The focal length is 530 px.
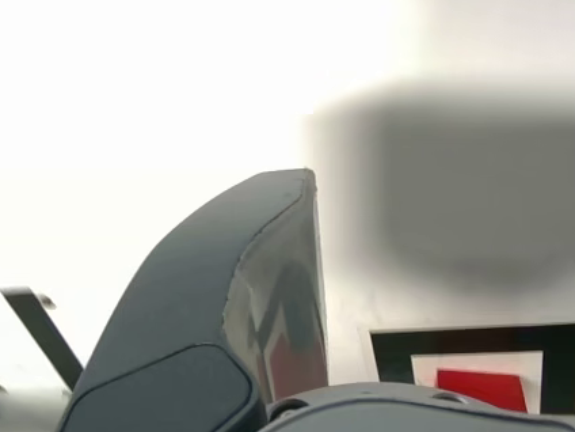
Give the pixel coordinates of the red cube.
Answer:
(486,390)

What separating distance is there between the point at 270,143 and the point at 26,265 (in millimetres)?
150

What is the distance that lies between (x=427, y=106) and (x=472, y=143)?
0.022 meters

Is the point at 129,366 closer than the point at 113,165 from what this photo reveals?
Yes

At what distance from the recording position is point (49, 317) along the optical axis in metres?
0.291

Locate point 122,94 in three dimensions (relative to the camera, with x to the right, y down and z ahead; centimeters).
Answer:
(-6.3, -4.7, 20.6)

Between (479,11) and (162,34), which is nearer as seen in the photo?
(479,11)

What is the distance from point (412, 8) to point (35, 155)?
0.166 m

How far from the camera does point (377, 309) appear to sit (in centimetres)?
24.5

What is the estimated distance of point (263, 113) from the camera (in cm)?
20.0

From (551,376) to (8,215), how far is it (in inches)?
10.67

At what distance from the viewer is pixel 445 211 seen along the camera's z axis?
209 mm

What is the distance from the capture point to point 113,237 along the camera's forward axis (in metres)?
0.249

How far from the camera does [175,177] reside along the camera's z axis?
22.4 centimetres

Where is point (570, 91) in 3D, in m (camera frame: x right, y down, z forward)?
(0.095, -0.042, 0.174)

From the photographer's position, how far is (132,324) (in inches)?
3.19

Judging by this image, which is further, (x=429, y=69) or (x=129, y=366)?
(x=429, y=69)

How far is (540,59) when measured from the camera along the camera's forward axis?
0.170m
